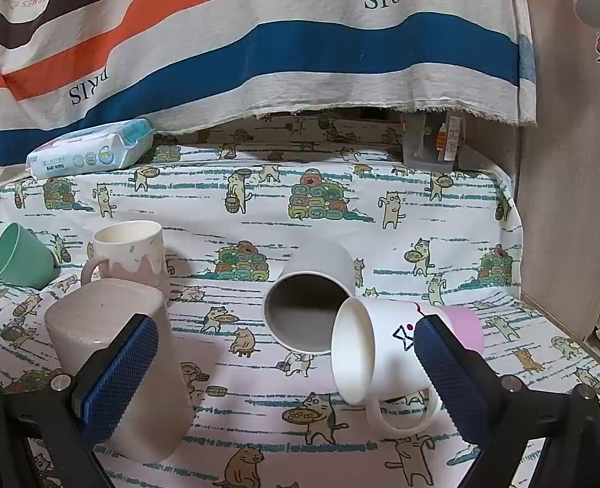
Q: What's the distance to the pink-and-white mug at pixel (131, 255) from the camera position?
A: ~27.2cm.
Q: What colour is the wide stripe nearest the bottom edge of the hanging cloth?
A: Dark blue
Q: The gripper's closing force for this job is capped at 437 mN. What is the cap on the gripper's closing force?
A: The closing force is capped at 437 mN.
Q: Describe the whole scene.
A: Several cups and mugs sit on a white cloth printed with cartoon cats, some upright and some lying on their sides. A pack of wipes lies behind them on the left, and a striped cloth hangs across the top. Two dark gripper fingers reach in from the lower corners.
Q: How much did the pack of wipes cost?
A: The photo can't tell me what the pack of wipes cost.
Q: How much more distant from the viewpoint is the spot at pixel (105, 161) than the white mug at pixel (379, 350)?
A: ~17.5cm.
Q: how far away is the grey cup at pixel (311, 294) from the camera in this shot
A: ~32.0cm.
